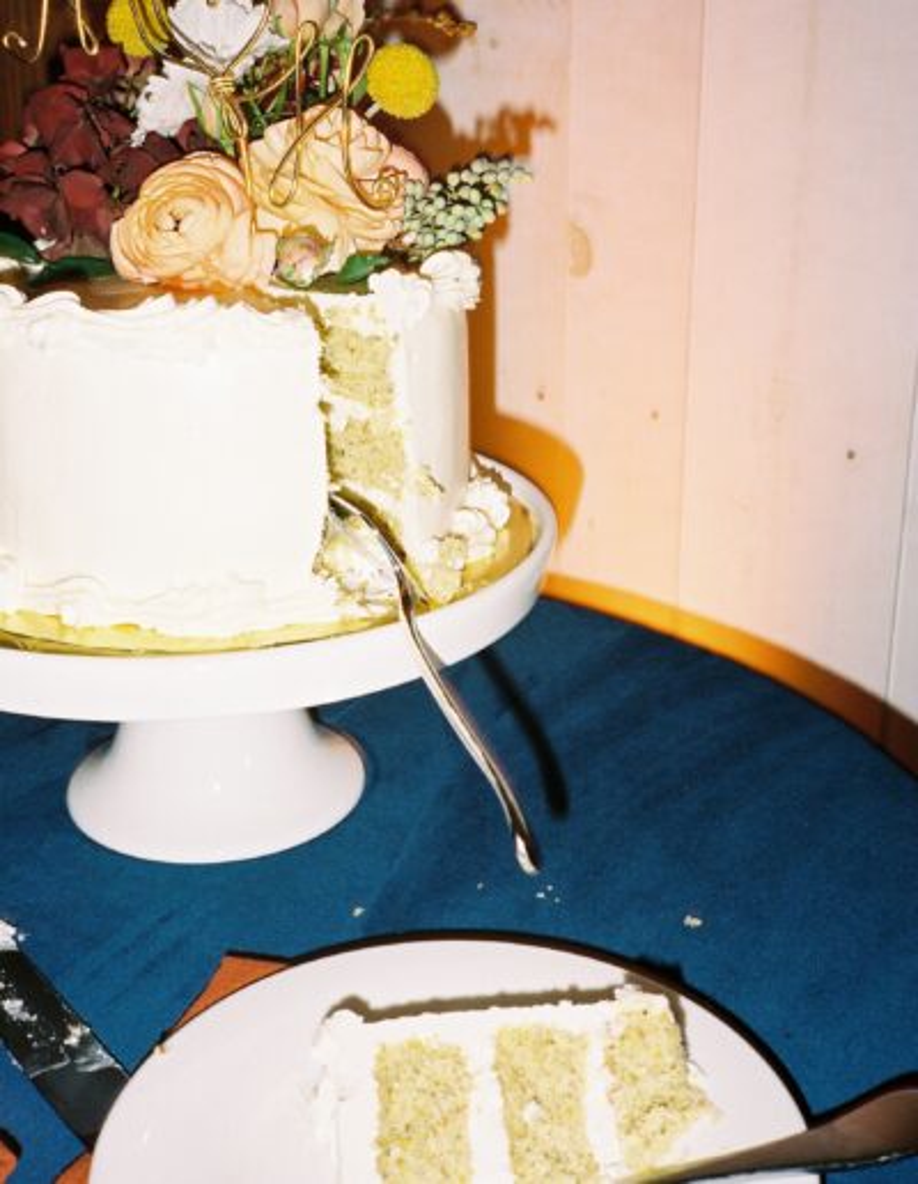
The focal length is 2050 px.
> how wide the slice of cake at (506, 1093) is?
(A) 0.032 m (B) 0.018 m (C) 0.057 m
C
> Taking depth into account, what's the distance between the slice of cake at (506, 1093) and the gold wire decoration at (310, 127)?
(A) 0.389 m (B) 0.111 m (C) 0.208 m (D) 0.060 m
A
> How long is the slice of cake at (506, 1093), as best you can tell?
(A) 0.228 m (B) 0.130 m
B
> Longest side of the cake stand base at (216, 785) — how long?
(A) 0.185 m (B) 0.129 m
B
> Let's figure out how wide the green berry sprig at (457, 205) is.
(A) 0.047 m (B) 0.030 m
B
> Please estimate how far the silver cake server at (439, 682) lies from the green berry sprig at (457, 205).
(A) 0.668 m (B) 1.205 m (C) 0.205 m (D) 0.370 m
C
> Compare the depth of the slice of cake at (506, 1093) and the cake stand base at (216, 785). Which is farther?
(A) the slice of cake (B) the cake stand base
B
